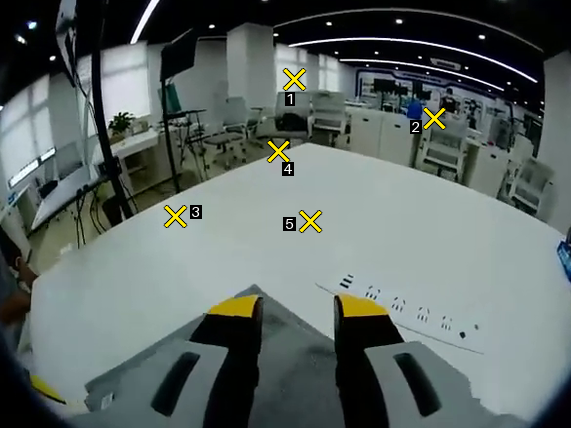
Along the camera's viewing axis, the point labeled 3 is 0.43 metres out.
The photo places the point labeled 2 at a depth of 1.64 metres.
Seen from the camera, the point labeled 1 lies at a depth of 4.76 metres.
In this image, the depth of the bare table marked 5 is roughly 0.41 metres.
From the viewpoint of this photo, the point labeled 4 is 3.10 metres away.
